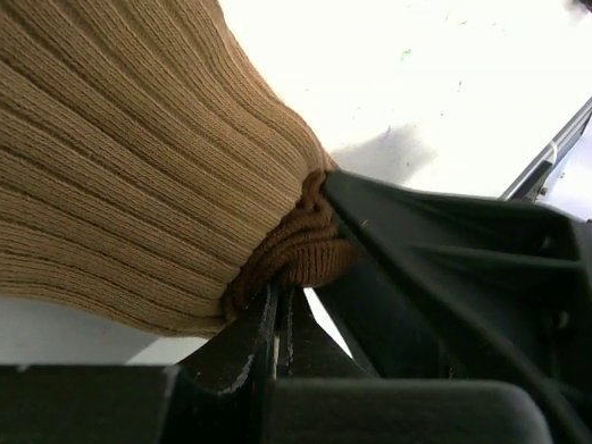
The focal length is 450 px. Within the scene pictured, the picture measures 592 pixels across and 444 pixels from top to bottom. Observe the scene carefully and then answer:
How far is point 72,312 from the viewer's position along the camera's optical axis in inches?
4.23

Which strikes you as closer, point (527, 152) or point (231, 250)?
point (231, 250)

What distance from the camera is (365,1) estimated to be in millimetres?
136

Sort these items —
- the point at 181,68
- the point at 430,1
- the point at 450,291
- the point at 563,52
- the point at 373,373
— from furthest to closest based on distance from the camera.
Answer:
the point at 563,52
the point at 430,1
the point at 373,373
the point at 450,291
the point at 181,68

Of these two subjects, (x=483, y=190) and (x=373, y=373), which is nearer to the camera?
(x=373, y=373)

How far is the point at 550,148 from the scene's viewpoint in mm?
516

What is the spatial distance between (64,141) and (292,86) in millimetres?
68

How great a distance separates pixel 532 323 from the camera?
123 millimetres

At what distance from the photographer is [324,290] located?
152mm

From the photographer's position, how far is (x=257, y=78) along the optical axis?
0.11m

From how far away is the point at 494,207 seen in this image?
14.2cm

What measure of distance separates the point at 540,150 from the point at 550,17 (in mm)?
235

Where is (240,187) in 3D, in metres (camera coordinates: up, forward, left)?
(0.009, 0.115, 0.014)

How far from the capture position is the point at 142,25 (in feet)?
0.27

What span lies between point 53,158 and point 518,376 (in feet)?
0.35

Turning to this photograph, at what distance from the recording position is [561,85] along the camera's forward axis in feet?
1.34

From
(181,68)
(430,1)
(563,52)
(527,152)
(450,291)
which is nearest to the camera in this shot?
(181,68)

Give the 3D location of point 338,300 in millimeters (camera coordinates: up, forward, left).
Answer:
(-27, 150, -14)

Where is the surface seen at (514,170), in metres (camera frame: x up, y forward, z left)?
(0.050, 0.432, -0.213)

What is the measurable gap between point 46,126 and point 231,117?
0.131 feet

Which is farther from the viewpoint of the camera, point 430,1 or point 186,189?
point 430,1

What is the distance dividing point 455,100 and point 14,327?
0.695ft

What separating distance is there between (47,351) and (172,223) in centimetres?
4.4
